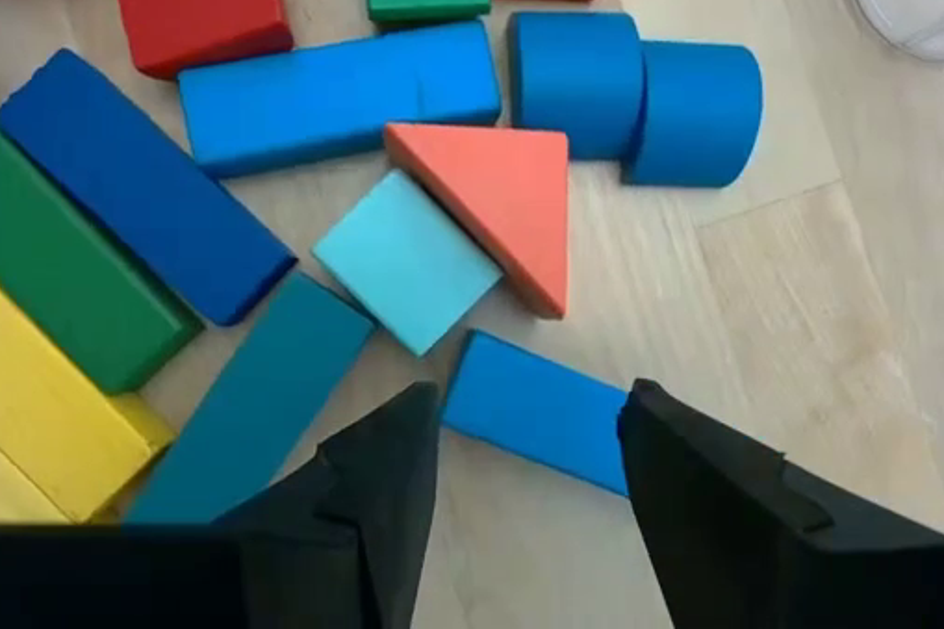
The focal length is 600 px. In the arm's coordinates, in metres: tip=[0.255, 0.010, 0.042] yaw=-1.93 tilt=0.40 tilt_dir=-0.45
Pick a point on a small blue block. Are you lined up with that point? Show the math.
Small blue block: at (531, 409)
Going straight down, the gripper lands at: (516, 380)
Gap right in the image ≈ 0.004 m
Gap up in the image ≈ -0.007 m
Image right, in the arm's axes = (cos(yaw), sin(yaw)) = (cos(-1.93), sin(-1.93)) = (-0.352, -0.936)
Image up, in the arm's axes = (-sin(yaw), cos(yaw)) = (0.936, -0.352)
Move = gap right × image right + gap up × image up = 0.004 × (-0.352, -0.936) + (-0.007) × (0.936, -0.352) = (-0.008, -0.001) m
New position = tip + move = (0.255, 0.010) + (-0.008, -0.001) = (0.247, 0.009) m
Distance to move = √((-0.008)² + (-0.001)²) = 0.008 m
Lined up (within 0.02 m)? 0.008 < 0.02, so yes
